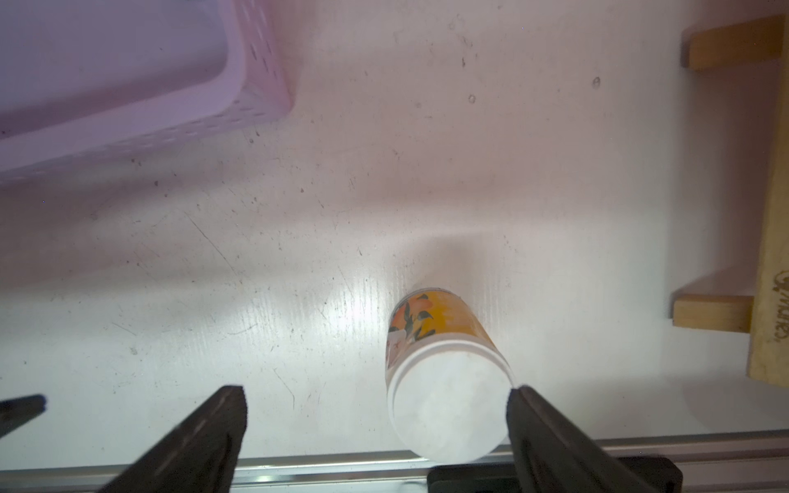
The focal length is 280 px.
| gripper advance to level with the orange-label can seen at <444, 409> | 2.9 centimeters |
| planar fingertip move to the orange-label can seen at <444, 409> | right 3.0 centimeters and down 4.4 centimeters |
